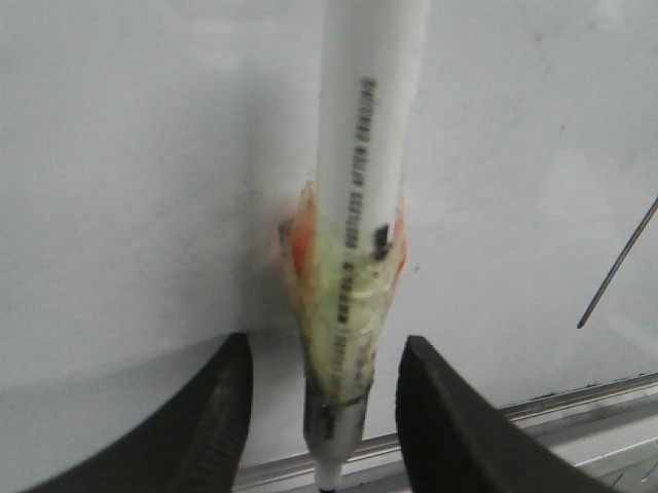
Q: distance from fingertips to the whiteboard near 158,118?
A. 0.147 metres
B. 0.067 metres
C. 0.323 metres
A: B
